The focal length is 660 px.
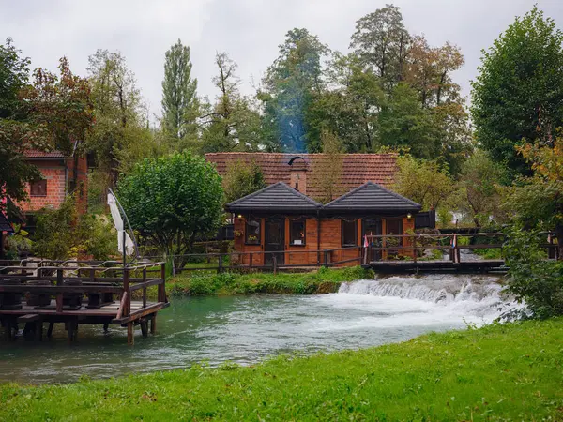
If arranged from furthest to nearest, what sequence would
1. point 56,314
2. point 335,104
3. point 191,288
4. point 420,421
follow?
point 335,104 → point 191,288 → point 56,314 → point 420,421

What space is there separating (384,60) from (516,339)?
149 ft

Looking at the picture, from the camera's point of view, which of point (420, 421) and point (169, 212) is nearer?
point (420, 421)

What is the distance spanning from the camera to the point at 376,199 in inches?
1215

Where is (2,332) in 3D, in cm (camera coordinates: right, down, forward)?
(-757, 330, 1795)

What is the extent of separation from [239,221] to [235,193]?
17.7 feet

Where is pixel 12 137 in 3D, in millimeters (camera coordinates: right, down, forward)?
(-5948, -1630, 14641)

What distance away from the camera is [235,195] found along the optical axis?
119ft

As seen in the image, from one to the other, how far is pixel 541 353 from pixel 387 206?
2122cm

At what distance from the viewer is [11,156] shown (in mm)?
15062

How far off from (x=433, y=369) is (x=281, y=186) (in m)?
23.8

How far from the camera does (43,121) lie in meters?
17.1

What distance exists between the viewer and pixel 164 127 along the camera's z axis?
5397 cm

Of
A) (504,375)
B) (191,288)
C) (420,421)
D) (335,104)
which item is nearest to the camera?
(420,421)

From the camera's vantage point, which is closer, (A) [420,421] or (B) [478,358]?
(A) [420,421]

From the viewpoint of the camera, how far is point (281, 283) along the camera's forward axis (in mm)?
26547

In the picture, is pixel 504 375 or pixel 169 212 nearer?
pixel 504 375

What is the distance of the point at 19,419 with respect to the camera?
24.7 feet

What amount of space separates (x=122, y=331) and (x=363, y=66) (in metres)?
40.0

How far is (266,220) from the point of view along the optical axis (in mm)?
31297

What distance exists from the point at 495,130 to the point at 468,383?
2562 centimetres

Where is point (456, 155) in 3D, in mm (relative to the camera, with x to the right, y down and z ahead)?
(13034, -4158, 49281)

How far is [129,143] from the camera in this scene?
43.2 meters
